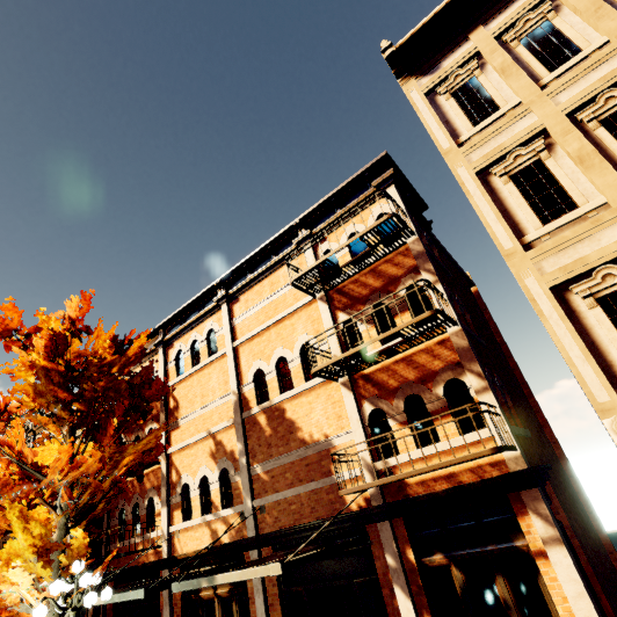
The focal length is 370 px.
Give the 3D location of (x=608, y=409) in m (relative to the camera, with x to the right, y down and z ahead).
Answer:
(4.43, 1.51, 5.52)

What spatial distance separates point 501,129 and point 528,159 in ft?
3.14

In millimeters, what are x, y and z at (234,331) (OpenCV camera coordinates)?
(-2614, 814, 13046)

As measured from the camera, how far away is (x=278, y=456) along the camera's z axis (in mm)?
10237

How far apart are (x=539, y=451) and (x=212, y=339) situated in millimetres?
10969

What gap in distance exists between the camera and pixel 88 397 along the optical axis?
9.14 m

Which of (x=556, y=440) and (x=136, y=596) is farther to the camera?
(x=556, y=440)

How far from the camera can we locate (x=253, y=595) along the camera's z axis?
950 cm

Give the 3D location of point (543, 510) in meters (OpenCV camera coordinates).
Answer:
(4.02, 3.48, 6.36)

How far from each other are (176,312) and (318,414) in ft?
26.5

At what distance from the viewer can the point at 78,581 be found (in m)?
7.45

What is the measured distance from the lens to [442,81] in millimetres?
9348

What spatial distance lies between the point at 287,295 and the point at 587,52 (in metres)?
8.88

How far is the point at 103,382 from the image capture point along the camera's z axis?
9833 millimetres

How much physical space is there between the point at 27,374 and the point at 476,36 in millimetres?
13740

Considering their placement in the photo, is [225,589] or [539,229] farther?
[225,589]

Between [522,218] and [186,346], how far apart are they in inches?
475

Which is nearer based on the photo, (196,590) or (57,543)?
(57,543)

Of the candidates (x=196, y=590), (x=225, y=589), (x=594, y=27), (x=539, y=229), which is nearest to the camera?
(x=539, y=229)

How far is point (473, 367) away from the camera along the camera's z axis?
773 centimetres

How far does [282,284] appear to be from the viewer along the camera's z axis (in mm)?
12226

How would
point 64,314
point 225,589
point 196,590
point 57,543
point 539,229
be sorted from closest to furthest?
point 539,229, point 57,543, point 64,314, point 225,589, point 196,590

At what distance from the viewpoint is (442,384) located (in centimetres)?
815
